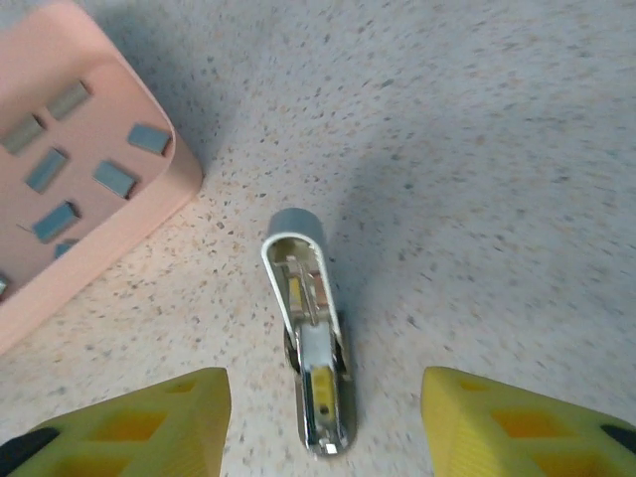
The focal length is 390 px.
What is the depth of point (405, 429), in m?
0.178
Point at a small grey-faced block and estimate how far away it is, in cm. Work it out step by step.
Position in the image: (63, 216)
Edges: (37, 236), (74, 208)
Apparent size = √((74 - 37)² + (236 - 208)²) = 46 px
Actual size ≈ 2.7 cm
Distance from the camera = focal length × actual size / apparent size = 390 × 2.7 / 46 = 22.9 cm
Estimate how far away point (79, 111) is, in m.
0.243
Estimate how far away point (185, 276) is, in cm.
21.0
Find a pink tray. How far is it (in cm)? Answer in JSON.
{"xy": [56, 49], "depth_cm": 22.4}
